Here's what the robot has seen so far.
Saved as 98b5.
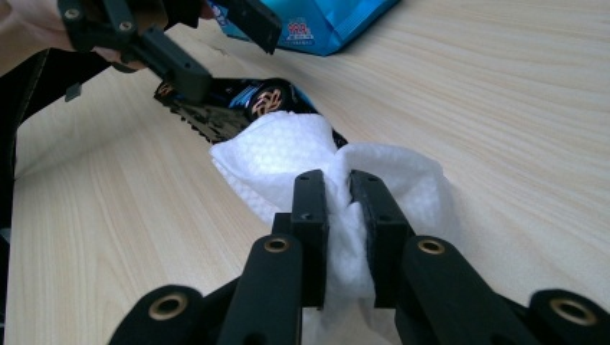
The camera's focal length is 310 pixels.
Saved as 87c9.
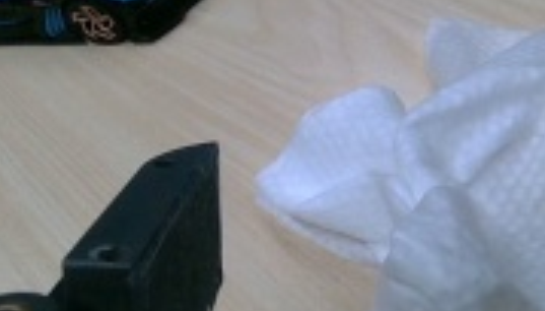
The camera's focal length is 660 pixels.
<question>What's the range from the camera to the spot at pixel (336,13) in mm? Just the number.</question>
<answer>227</answer>
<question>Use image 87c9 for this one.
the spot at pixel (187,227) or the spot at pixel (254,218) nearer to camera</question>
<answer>spot at pixel (187,227)</answer>
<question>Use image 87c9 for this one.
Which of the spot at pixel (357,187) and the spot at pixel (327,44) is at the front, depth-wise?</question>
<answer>spot at pixel (357,187)</answer>
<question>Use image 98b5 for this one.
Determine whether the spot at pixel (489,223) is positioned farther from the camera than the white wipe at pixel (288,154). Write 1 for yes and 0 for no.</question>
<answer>1</answer>
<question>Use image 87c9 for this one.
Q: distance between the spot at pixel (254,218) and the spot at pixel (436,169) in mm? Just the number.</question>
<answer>58</answer>
